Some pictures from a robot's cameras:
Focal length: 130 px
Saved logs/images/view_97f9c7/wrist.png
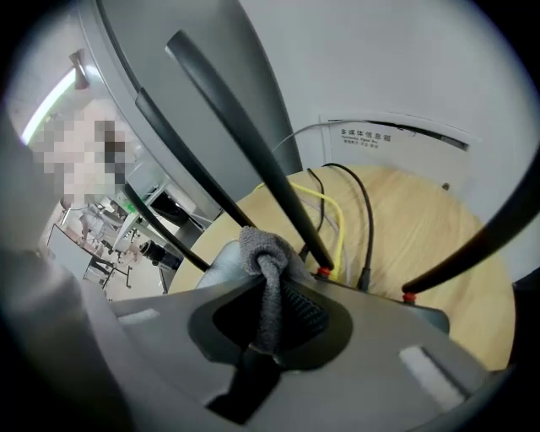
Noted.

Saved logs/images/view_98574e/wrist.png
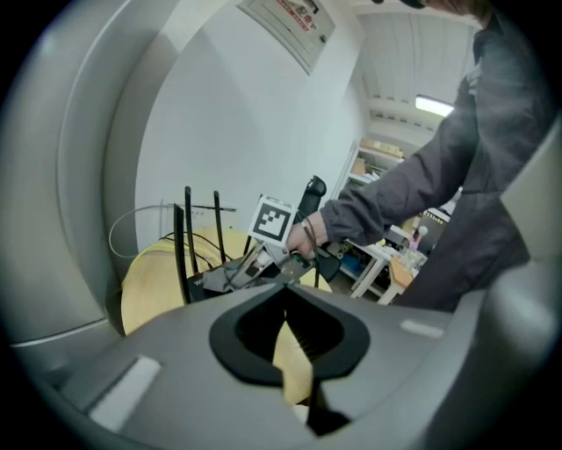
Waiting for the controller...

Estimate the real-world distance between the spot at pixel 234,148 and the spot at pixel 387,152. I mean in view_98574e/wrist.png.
The distance from the spot at pixel 234,148 to the spot at pixel 387,152 is 187.8cm.
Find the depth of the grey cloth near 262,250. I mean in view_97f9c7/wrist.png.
The camera is separated from the grey cloth near 262,250 by 11.0cm.
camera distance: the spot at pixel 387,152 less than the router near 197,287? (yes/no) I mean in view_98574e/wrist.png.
no
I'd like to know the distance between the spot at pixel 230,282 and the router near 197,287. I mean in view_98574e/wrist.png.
The estimated distance from the router near 197,287 to the spot at pixel 230,282 is 6.6cm.
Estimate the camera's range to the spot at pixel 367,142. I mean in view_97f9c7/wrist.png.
Looking through the camera, the spot at pixel 367,142 is about 20.6cm away.
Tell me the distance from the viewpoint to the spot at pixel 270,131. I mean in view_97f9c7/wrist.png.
Seen from the camera, the spot at pixel 270,131 lies at a depth of 45.6cm.
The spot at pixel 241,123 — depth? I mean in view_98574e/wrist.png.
The image puts the spot at pixel 241,123 at a depth of 43.4cm.
